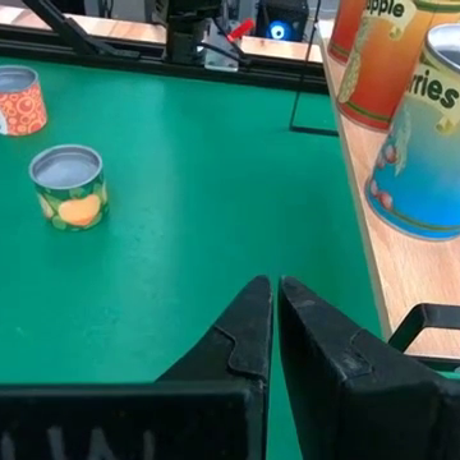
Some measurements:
[INFO] real length of the green-labelled can at 68,166: 8.4 centimetres
[INFO] the green-labelled can at 68,166 z-depth: 39.5 centimetres
[INFO] the green-labelled can at 68,166 span across: 5.8 centimetres
